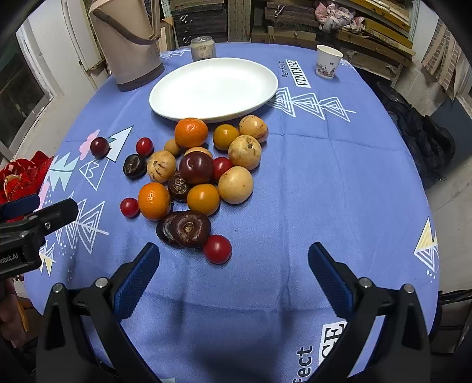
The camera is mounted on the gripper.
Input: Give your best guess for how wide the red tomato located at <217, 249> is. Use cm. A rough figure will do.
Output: 3 centimeters
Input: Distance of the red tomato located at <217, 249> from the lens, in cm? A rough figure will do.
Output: 18 centimeters
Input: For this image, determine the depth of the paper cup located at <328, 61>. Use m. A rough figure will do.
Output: 0.32 meters
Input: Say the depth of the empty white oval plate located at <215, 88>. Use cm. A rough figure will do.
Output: 34 centimeters
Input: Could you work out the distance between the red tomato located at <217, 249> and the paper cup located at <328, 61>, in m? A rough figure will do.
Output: 0.49 meters
